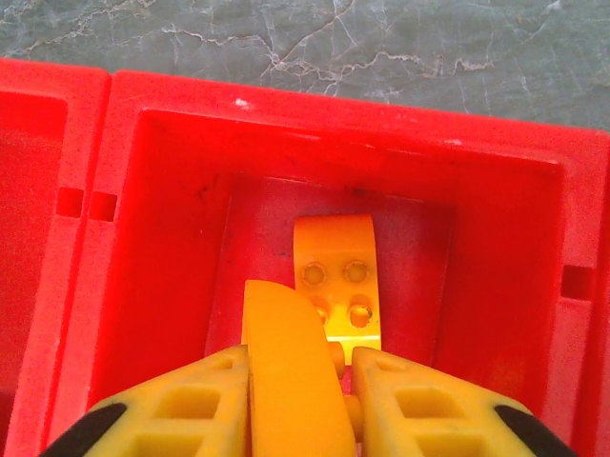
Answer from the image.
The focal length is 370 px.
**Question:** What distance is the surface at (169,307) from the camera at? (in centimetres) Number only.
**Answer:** 12.3

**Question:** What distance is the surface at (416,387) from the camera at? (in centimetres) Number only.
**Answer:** 7.0

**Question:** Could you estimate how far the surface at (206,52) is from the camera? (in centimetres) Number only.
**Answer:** 17.3

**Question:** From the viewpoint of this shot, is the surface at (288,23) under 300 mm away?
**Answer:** Yep

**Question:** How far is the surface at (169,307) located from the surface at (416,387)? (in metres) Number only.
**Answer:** 0.085

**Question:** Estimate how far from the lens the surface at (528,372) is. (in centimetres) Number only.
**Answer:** 8.6

